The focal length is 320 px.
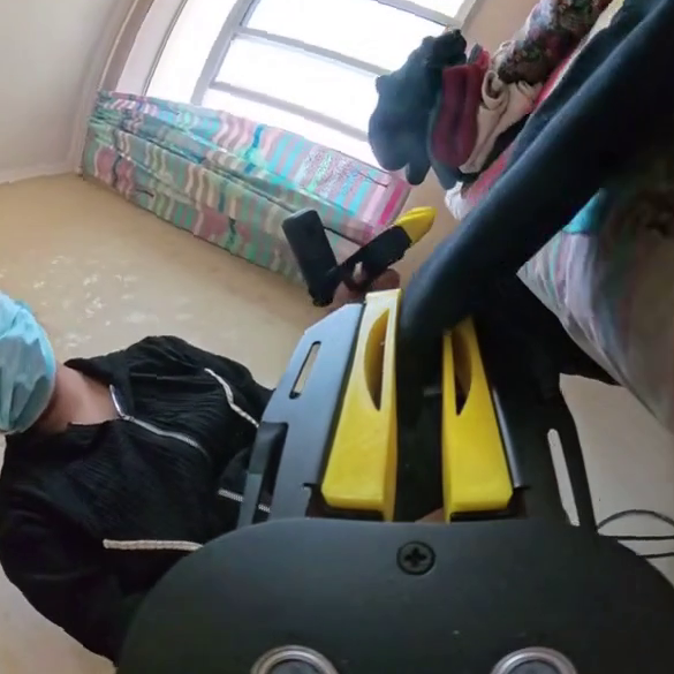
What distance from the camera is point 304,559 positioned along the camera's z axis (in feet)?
0.161

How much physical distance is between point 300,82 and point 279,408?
2.002 metres

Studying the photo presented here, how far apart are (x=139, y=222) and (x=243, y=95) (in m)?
0.937

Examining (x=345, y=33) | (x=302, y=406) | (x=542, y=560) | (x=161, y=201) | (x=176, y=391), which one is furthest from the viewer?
(x=161, y=201)

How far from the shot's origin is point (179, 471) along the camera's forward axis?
304 millimetres

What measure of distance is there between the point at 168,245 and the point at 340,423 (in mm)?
1792

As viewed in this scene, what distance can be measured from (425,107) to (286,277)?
4.348ft

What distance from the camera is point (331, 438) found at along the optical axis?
0.075m

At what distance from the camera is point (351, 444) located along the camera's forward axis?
0.072 metres

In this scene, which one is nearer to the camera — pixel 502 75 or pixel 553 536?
pixel 553 536

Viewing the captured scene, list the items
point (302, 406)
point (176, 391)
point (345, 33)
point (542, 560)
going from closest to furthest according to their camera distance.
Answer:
point (542, 560) < point (302, 406) < point (176, 391) < point (345, 33)

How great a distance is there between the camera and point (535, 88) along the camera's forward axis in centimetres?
40.5

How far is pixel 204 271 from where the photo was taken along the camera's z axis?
4.903ft

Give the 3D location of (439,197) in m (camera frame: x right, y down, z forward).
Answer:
(0.464, -0.659, 1.368)

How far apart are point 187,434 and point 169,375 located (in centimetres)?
13.1

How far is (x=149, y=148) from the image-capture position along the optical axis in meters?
1.476

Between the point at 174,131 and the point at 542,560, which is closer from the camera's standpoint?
the point at 542,560

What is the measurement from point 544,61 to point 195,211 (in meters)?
1.776

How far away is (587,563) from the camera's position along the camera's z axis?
0.036m

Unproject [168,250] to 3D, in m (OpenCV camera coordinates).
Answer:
(-0.870, -0.408, 1.520)

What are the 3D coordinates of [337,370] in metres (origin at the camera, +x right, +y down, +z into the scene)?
(0.000, 0.009, 0.089)

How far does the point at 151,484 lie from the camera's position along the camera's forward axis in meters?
0.281

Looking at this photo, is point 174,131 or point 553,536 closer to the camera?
point 553,536
